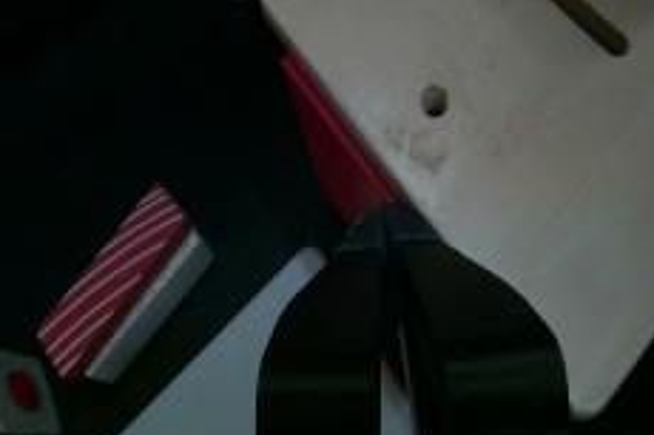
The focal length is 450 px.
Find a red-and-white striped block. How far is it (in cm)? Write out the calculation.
Pixel: (126, 268)
Edge pixels: (91, 265), (136, 300)
Size in pixels = sqrt((136 - 91)**2 + (300 - 265)**2) = 57 px
True size ~ 2.7 cm
Depth = focal length * true size / size in pixels = 450 * 2.7 / 57 = 21.3 cm
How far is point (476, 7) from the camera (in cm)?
14.7
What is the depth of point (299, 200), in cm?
25.4
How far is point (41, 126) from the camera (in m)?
0.29
